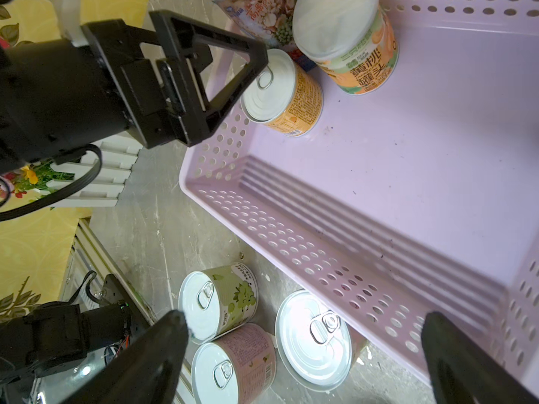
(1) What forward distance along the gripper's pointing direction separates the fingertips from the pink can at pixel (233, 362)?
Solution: ~0.095 meters
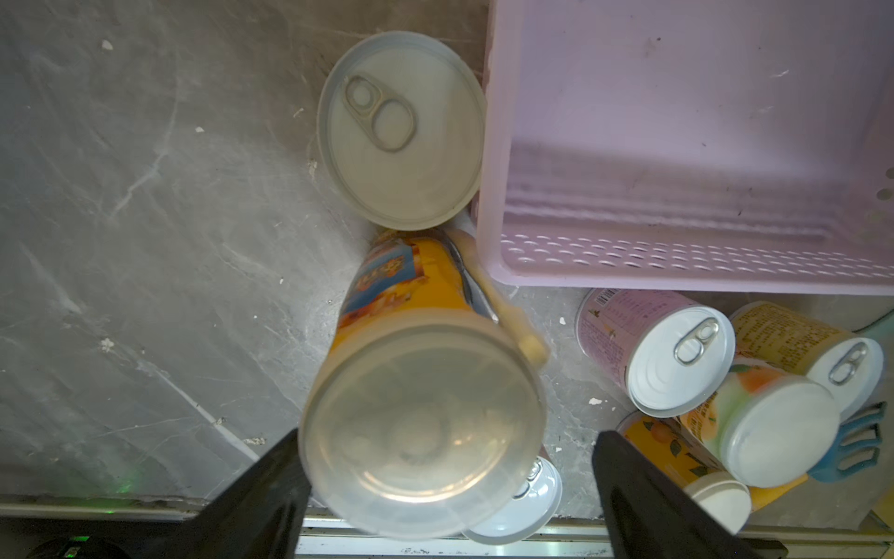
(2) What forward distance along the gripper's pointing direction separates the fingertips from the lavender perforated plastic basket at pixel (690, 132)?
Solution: ~0.174 meters
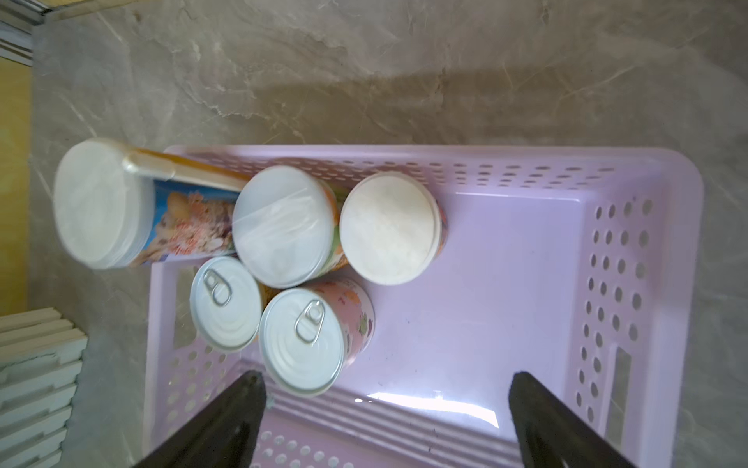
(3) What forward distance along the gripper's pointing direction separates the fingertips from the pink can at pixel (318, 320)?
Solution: ~0.086 meters
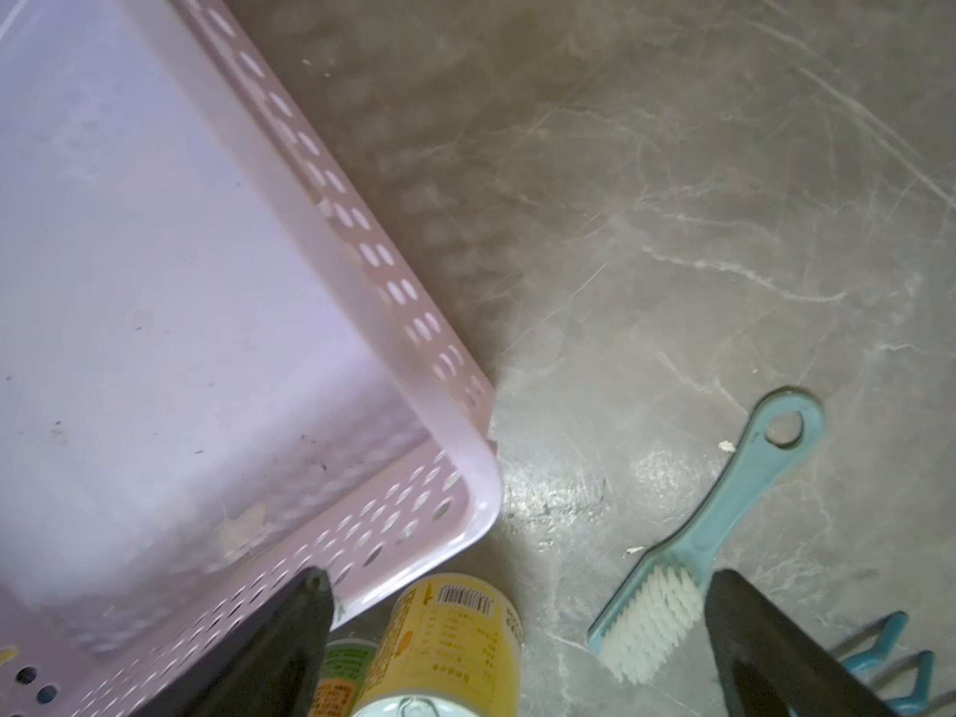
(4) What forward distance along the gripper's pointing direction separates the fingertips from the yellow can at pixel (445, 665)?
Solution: ~0.034 meters
